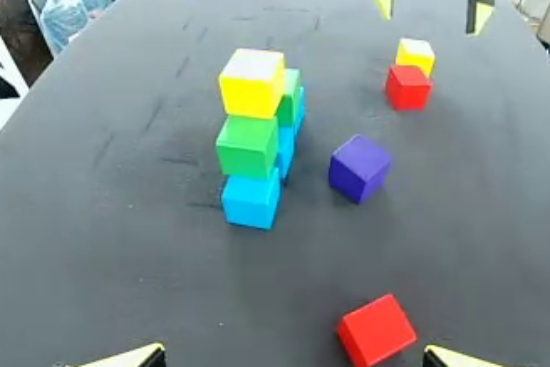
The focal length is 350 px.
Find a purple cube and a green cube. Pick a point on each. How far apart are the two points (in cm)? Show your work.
Purple cube: at (361, 163), depth: about 22.7 cm
Green cube: at (245, 139), depth: about 19.9 cm
Offset across the image: about 7.3 cm
Depth offset = 22.7 - 19.9 = 2.8 cm
Straight-line distance = sqrt(offset across the image^2 + depth offset^2) = sqrt(7.3^2 + 2.8^2) = 7.8 cm
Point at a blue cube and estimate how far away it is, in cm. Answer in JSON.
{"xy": [249, 198], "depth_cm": 21.3}
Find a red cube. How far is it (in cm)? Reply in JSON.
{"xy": [374, 332], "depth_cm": 17.3}
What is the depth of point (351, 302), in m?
0.211
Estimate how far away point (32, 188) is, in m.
0.256
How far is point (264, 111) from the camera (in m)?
0.199
